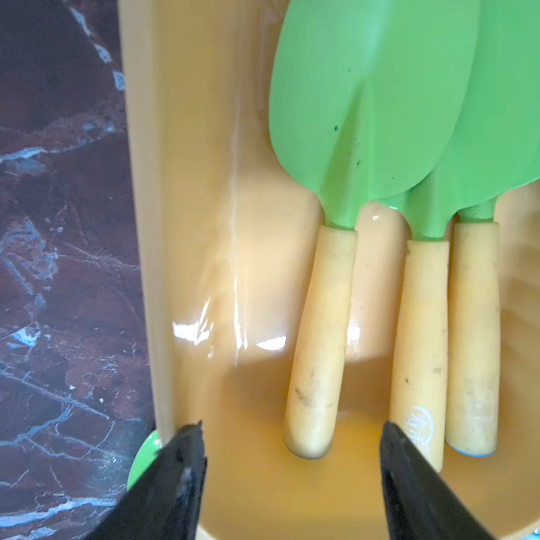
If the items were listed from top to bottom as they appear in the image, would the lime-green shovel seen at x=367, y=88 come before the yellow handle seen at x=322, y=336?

Yes

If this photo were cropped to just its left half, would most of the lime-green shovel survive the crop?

No

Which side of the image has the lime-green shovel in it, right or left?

Right

